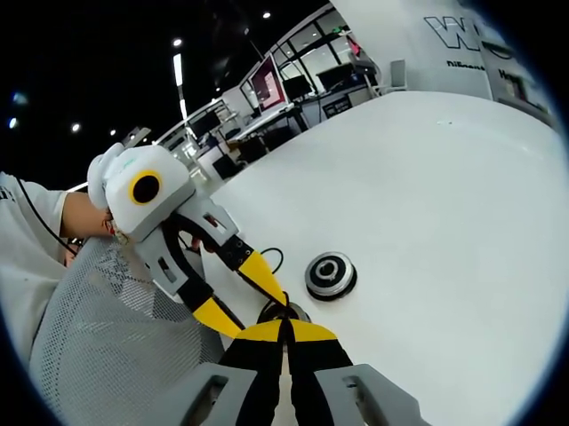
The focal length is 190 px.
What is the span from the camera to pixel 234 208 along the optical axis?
391 mm

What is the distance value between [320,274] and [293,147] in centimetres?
47.6

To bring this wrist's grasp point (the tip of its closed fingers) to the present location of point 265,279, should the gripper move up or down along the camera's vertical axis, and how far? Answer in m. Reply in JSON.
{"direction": "up", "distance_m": 0.023}

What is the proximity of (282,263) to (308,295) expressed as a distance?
0.057 m

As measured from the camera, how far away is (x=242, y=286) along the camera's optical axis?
0.690 ft

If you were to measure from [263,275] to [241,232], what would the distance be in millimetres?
173

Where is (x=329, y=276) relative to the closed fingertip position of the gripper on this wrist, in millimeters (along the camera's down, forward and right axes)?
(-24, 19, 31)

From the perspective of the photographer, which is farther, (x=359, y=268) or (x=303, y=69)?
(x=303, y=69)

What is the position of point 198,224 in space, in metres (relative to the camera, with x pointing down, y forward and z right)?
(-0.003, 0.148, -0.074)

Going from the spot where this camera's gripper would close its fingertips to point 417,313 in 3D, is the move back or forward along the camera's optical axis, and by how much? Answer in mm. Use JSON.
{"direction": "back", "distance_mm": 23}

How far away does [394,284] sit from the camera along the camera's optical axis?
13.0 cm

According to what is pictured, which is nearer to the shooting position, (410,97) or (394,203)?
(394,203)

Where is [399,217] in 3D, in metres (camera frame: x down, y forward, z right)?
(-0.012, 0.174, 0.121)

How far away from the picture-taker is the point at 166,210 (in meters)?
0.138

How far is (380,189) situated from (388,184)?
15 mm

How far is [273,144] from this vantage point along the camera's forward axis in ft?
7.975

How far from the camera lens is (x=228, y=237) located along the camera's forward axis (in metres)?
0.148

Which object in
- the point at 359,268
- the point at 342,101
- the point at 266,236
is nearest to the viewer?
the point at 359,268

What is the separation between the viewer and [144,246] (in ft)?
0.429

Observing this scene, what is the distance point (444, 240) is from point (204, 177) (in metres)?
4.782

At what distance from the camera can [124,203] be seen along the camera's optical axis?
0.324 feet

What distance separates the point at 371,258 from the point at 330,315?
0.209ft

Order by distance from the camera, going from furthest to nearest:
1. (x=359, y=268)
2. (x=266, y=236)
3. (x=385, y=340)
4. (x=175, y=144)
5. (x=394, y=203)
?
(x=175, y=144), (x=266, y=236), (x=394, y=203), (x=359, y=268), (x=385, y=340)

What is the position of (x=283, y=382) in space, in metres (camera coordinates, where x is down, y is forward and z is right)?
(0.119, 0.110, -0.002)

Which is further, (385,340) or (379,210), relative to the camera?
(379,210)

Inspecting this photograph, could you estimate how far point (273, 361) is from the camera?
6.2 cm

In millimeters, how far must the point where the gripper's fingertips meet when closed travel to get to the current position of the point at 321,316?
32
